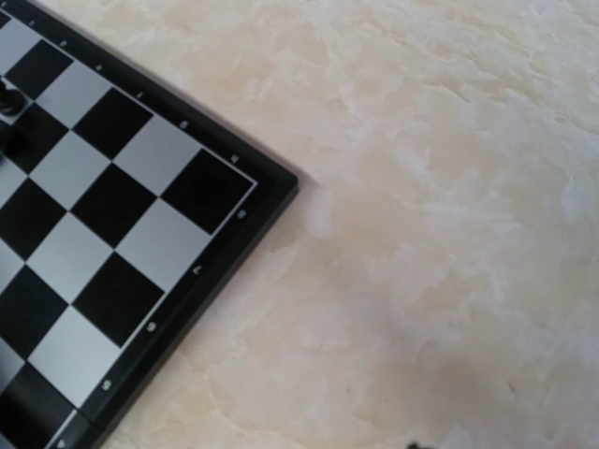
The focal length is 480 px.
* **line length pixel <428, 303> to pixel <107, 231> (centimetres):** 15
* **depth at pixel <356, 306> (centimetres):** 22
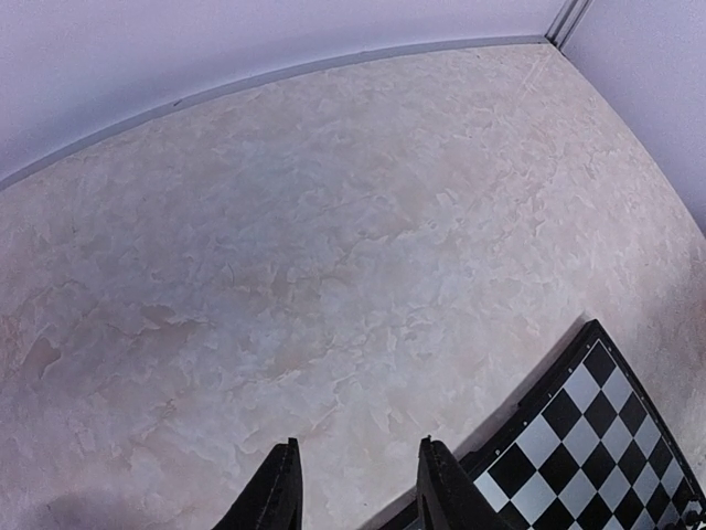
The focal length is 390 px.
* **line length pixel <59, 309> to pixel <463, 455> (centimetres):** 34
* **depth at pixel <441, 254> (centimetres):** 33
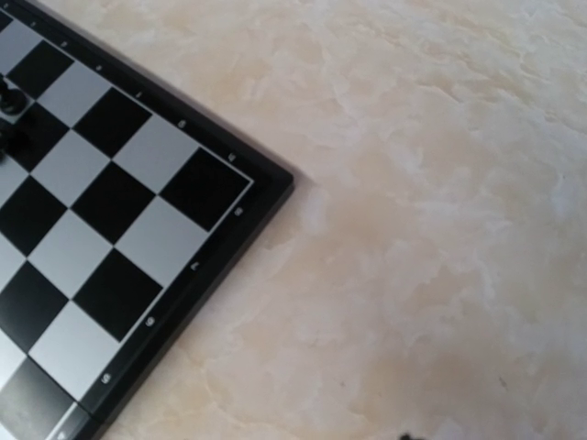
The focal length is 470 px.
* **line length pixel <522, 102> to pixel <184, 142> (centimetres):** 20
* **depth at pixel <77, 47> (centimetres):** 25
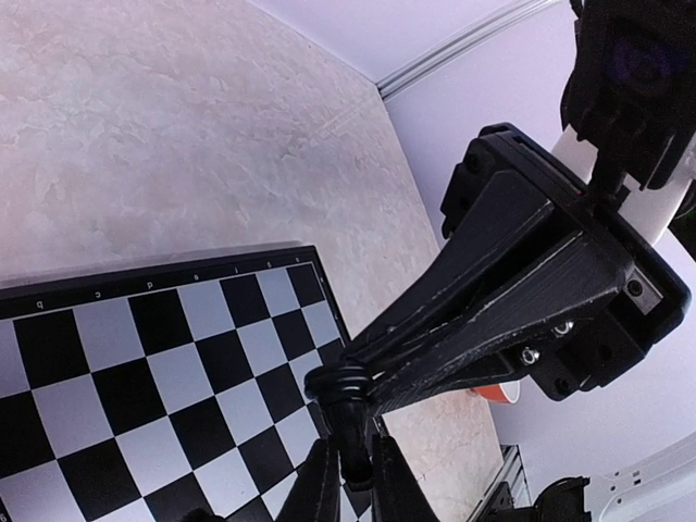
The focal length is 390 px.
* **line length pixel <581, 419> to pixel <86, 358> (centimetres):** 67
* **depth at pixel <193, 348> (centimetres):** 20
